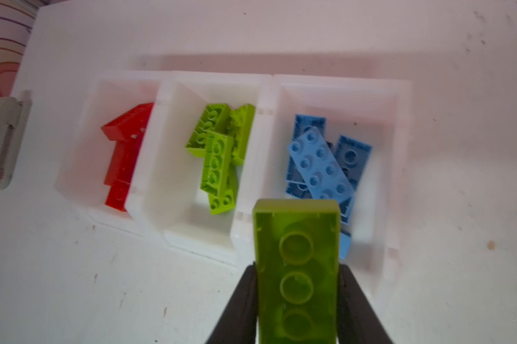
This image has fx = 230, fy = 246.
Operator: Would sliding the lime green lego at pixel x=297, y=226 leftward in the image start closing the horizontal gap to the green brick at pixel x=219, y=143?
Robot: yes
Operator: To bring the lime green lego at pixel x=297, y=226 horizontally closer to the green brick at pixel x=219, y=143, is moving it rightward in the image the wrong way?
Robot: yes
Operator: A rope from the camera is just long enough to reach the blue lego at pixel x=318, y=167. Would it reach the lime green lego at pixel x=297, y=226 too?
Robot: yes
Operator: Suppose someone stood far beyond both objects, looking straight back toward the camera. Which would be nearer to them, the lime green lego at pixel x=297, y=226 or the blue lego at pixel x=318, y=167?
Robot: the blue lego
